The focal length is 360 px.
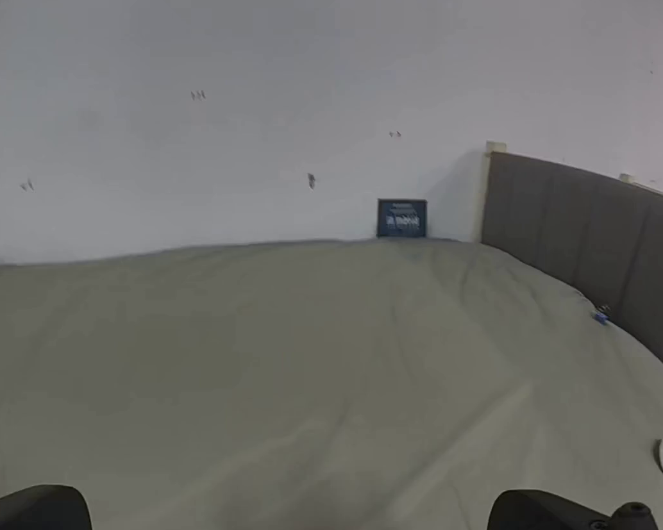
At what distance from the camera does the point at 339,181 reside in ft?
3.81

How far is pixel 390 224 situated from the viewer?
123.3cm

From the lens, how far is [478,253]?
102.8 cm

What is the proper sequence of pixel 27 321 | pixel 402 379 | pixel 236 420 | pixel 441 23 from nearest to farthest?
pixel 236 420 < pixel 402 379 < pixel 27 321 < pixel 441 23

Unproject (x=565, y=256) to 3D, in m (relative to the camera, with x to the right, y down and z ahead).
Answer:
(0.570, -0.039, 0.783)

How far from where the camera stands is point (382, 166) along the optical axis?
117.1cm

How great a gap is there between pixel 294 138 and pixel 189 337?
2.433 feet

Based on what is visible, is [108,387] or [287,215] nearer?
[108,387]

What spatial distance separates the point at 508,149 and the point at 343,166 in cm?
62.1

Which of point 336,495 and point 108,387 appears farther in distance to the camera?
point 108,387

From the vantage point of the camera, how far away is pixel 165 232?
109.9 cm

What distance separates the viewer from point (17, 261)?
1006 mm

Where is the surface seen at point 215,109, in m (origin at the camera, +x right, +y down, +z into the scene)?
(-0.336, -0.481, 1.013)

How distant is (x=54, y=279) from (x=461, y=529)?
1.08 meters

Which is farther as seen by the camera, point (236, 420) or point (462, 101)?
point (462, 101)

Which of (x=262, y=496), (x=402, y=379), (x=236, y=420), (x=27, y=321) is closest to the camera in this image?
(x=262, y=496)

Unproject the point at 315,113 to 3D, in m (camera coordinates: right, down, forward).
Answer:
(-0.040, -0.471, 1.074)

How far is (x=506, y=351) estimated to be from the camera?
555mm

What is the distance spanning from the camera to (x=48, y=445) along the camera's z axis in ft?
1.04

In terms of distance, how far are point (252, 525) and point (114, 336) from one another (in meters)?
0.44

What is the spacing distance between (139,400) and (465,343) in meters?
0.51

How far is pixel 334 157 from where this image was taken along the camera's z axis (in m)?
1.14

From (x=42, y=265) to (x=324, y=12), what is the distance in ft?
3.90
